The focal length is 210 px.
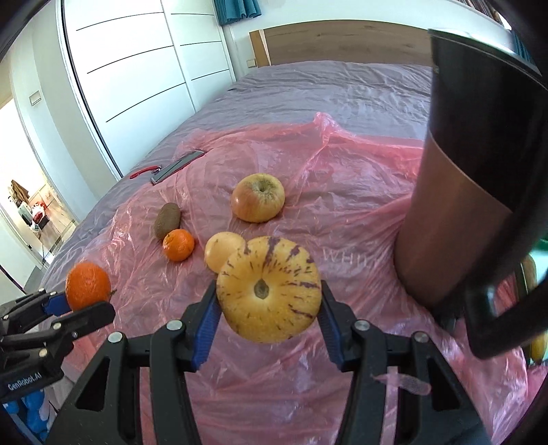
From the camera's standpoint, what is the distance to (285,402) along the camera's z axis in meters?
0.125

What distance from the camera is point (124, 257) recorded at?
0.941ft

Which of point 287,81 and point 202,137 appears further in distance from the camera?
point 287,81

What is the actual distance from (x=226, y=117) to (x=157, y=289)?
2.141 feet

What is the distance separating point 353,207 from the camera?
0.249 meters

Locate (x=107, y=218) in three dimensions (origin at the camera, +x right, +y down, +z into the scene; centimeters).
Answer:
(-38.4, -2.7, 40.0)

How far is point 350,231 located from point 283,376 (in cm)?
17.0

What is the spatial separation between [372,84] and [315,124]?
80.3 centimetres

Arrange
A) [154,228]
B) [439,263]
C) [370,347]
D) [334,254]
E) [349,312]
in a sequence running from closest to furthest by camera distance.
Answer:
[370,347] → [349,312] → [439,263] → [334,254] → [154,228]

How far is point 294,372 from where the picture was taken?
5.60 inches

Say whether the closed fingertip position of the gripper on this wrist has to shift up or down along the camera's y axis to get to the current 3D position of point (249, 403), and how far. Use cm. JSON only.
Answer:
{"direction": "down", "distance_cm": 10.6}

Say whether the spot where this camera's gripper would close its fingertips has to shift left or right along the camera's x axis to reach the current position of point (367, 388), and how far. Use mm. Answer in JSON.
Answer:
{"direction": "right", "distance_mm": 28}

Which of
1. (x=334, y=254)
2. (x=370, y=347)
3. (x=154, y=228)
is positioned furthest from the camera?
(x=154, y=228)

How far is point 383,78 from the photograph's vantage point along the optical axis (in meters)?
0.768

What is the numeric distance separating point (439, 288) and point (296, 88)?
1.007 m

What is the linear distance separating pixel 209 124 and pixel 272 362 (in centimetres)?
73.6

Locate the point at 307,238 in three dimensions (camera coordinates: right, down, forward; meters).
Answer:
(0.046, 0.010, 0.239)

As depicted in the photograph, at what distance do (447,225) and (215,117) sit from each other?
0.815 m

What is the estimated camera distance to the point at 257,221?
10.85 inches

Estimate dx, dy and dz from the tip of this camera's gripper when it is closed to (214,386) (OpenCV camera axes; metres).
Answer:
(-0.048, 0.102, 0.014)

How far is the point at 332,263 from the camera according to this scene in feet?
0.698

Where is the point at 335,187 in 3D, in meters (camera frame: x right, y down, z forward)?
(0.093, -0.058, 0.276)

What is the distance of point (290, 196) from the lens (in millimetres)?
290

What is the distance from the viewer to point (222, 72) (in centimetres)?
135.0

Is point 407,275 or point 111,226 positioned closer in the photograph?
point 407,275

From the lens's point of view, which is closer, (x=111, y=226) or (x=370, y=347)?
(x=370, y=347)

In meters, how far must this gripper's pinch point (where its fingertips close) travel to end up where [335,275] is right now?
0.100
